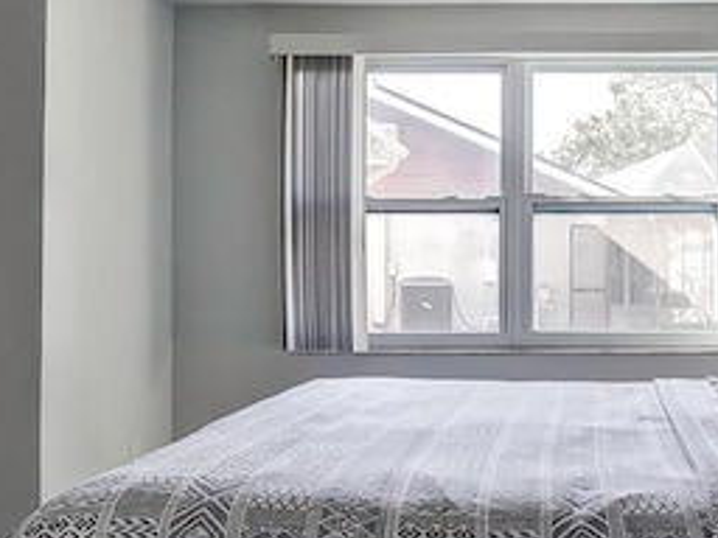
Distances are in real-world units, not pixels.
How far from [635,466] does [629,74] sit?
304 cm

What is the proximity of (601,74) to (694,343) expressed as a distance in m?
1.34

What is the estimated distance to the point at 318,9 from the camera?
4.92 meters

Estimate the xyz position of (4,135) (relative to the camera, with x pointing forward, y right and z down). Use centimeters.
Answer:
(392, -122, -48)

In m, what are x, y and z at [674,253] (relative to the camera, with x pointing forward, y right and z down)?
(4.84, 1.49, -0.07)

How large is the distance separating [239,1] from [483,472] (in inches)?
131

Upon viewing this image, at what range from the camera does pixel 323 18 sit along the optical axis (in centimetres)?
492

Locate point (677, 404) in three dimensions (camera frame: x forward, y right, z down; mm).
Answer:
(3007, 924, 397)

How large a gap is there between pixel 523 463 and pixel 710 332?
283 cm

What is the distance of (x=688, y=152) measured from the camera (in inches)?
190

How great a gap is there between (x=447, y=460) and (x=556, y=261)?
279 centimetres

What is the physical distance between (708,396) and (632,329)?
170 centimetres

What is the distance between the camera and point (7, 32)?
3.91 m

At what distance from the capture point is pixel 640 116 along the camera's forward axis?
4.85 metres

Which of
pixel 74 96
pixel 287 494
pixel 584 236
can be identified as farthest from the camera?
pixel 584 236

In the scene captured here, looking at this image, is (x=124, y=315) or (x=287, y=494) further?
(x=124, y=315)

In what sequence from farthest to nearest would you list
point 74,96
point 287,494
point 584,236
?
point 584,236 > point 74,96 > point 287,494

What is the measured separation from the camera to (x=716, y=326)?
477 cm

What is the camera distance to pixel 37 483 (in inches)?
155

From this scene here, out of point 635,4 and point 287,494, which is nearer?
point 287,494

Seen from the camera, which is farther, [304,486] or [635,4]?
[635,4]

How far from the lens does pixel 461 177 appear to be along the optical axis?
5.02 metres

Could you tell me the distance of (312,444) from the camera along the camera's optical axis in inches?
99.6
